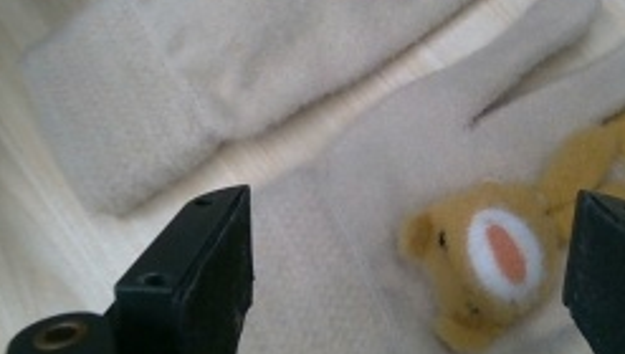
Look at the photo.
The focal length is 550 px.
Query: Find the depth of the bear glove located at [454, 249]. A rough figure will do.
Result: Approximately 149 millimetres.
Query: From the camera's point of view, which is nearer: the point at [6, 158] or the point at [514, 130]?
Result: The point at [514, 130].
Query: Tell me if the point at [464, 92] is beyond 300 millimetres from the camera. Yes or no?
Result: No.
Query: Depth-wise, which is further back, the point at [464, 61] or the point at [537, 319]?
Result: The point at [464, 61].
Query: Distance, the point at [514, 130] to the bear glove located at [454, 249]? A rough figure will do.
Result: Approximately 49 millimetres.
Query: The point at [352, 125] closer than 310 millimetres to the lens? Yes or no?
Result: Yes.
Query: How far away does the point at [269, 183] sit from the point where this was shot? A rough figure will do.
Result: Approximately 183 millimetres.
